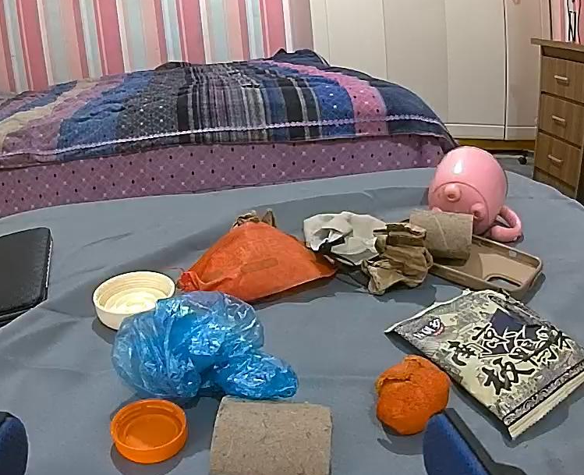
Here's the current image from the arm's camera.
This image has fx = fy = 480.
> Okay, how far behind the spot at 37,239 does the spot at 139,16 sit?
2292 millimetres
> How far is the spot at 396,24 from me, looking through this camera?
2422 millimetres
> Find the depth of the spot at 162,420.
236 millimetres
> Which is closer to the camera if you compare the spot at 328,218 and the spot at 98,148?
the spot at 328,218
